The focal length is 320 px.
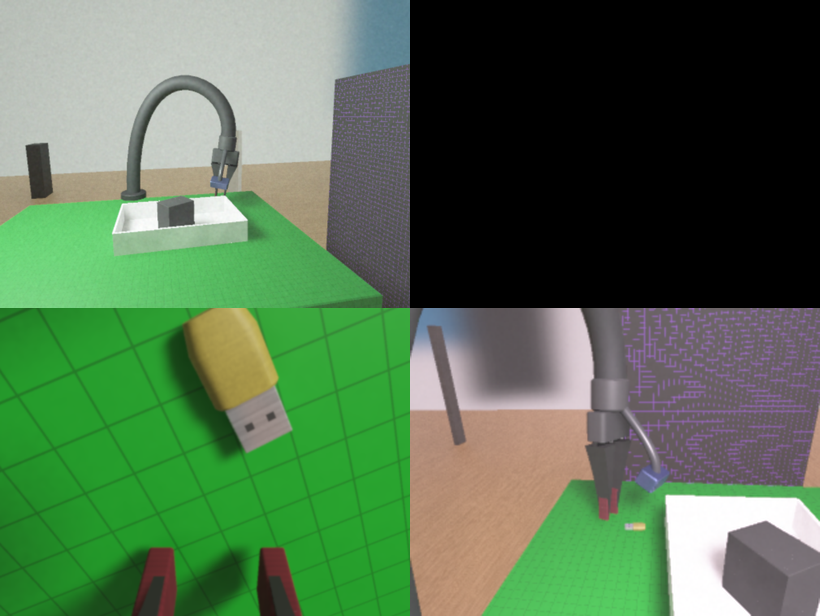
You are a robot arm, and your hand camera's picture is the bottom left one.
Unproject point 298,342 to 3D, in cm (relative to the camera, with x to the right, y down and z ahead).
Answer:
(2.1, -2.7, 7.1)

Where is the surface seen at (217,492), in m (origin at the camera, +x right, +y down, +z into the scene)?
(0.003, 0.008, 0.086)

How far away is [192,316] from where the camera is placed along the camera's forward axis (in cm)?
6.7

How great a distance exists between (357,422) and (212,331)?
0.04 meters

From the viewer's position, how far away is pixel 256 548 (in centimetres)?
9.6

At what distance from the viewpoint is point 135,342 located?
0.222ft

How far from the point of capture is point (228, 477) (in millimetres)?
84

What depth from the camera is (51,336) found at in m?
0.07

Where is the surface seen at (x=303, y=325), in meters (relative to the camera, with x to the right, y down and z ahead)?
(0.021, -0.030, 0.069)

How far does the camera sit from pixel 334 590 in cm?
10.8

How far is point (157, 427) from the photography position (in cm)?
7.6

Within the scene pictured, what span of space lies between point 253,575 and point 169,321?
76mm

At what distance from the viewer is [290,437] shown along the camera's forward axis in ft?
0.27

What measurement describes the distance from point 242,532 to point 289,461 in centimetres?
2.5

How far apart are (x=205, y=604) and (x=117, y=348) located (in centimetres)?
8.1

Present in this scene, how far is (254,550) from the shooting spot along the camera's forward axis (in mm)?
96
